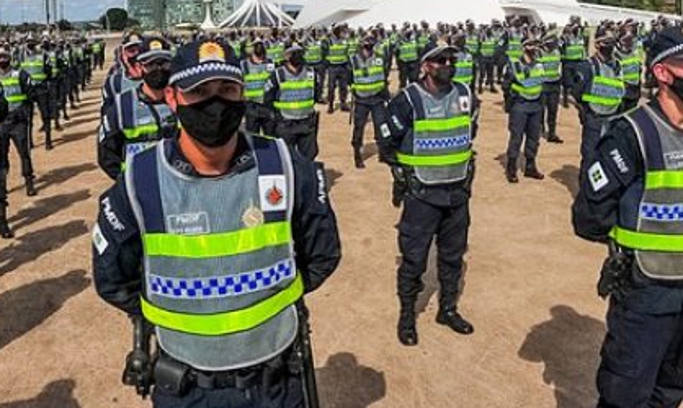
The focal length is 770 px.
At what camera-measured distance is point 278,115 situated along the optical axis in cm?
1041

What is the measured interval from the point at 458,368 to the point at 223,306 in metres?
3.31

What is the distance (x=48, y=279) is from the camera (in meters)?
7.38

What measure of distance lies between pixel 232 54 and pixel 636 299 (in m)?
2.44

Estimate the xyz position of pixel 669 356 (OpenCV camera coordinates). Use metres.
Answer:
(1.65, 0.79, 4.26)

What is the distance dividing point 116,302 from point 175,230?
1.46 ft

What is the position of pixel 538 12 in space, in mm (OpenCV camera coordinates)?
(17774, -17755, 74753)

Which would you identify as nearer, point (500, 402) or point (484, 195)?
point (500, 402)

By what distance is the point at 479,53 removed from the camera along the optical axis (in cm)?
2456

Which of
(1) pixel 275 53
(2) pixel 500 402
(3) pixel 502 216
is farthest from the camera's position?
(1) pixel 275 53

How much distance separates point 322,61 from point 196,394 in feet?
63.5

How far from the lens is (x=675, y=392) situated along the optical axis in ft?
14.1

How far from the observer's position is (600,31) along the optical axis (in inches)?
734

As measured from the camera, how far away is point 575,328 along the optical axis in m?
6.50

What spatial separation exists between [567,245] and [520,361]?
10.5 ft

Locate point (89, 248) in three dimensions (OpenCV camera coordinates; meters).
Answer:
(-2.87, 0.51, 8.39)

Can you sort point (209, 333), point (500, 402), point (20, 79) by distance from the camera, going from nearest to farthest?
point (209, 333)
point (500, 402)
point (20, 79)

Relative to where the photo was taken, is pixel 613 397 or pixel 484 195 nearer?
pixel 613 397

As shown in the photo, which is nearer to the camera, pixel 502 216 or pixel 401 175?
pixel 401 175

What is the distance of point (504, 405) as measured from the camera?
206 inches

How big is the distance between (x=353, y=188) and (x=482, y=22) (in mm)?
61502

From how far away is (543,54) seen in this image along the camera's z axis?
13.0 m

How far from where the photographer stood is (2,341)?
592 cm
